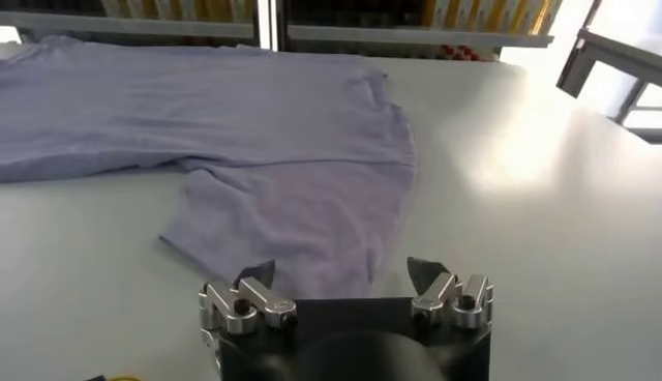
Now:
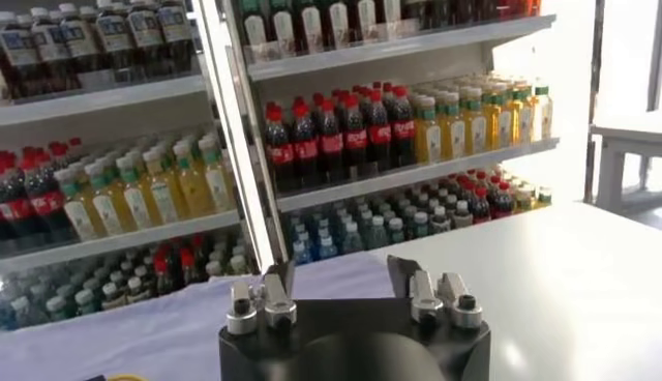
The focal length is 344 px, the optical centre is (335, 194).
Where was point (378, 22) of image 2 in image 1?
out of view
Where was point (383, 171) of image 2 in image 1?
[389, 24]
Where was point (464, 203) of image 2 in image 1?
hidden
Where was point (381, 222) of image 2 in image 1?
hidden
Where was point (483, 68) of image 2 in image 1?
out of view
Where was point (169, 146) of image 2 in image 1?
out of view
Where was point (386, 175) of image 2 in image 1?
[391, 29]
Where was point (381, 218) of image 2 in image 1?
hidden
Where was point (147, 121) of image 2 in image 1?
out of view
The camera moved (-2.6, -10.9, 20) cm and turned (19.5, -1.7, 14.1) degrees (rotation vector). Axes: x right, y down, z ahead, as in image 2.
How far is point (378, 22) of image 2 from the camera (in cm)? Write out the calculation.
Match in image 1: out of view, so can't triangulate
Depth ≈ 92.2 cm
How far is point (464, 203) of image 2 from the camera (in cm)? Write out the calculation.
Match in image 1: hidden, so can't triangulate
Depth ≈ 104.3 cm
